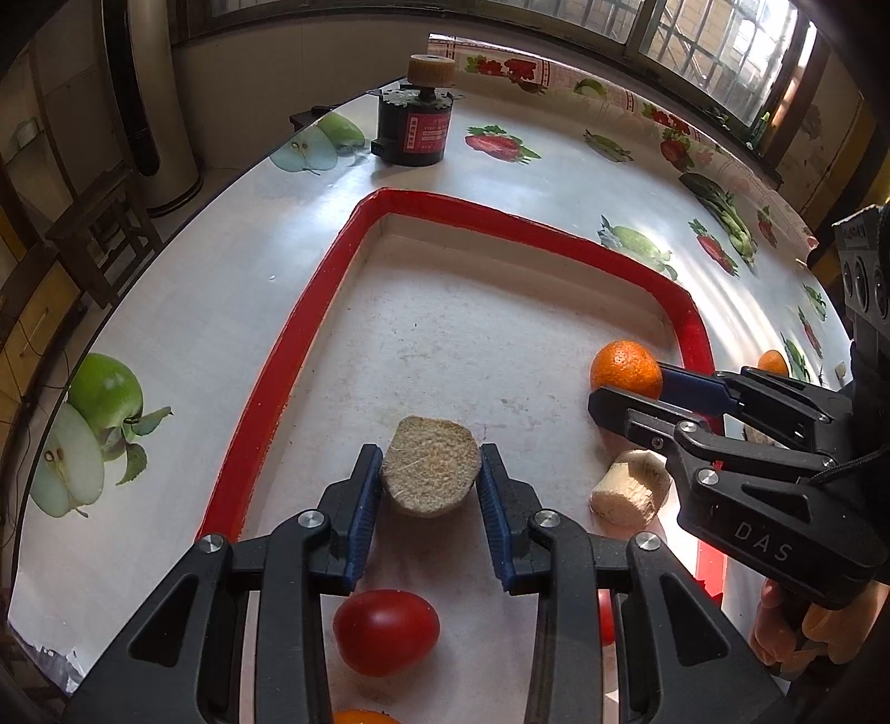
Operator: Does the tan chunk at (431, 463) lie farther from the camera than the cork lid, or closer to it?
Robot: closer
Operator: Does the tan chunk come in narrower than 1 centimeter? Reply YES or NO.
Robot: NO
Operator: What vertical direction in the picture is the cork lid from the tan chunk, up or down?
Robot: up
